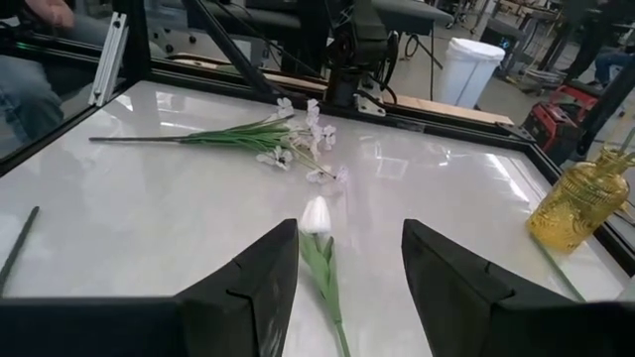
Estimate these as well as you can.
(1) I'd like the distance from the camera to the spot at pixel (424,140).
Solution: About 578 millimetres.
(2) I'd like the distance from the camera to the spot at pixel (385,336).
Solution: About 272 millimetres.
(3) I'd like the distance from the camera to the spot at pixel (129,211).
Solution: About 328 millimetres.
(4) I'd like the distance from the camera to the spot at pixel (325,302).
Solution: About 286 millimetres.
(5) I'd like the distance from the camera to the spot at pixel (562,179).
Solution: About 391 millimetres.
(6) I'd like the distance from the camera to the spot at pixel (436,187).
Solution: About 463 millimetres.
